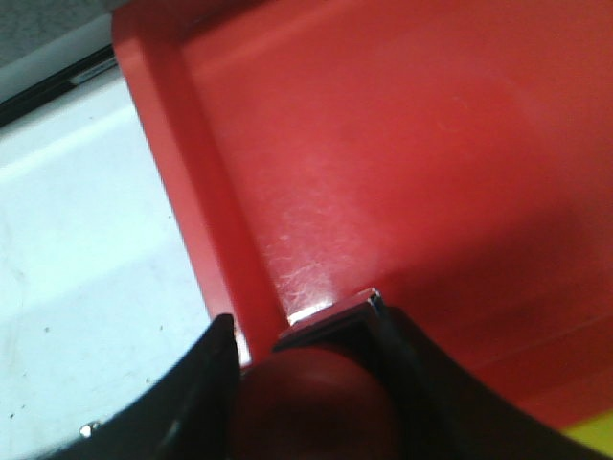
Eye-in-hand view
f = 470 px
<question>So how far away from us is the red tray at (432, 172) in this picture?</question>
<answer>231 mm</answer>
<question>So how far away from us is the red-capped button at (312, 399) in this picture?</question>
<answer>88 mm</answer>
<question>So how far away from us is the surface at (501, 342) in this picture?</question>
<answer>213 mm</answer>
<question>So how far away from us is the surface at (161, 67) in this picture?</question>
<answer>240 mm</answer>
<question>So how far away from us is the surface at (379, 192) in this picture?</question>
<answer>236 mm</answer>
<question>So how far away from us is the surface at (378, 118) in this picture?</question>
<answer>241 mm</answer>
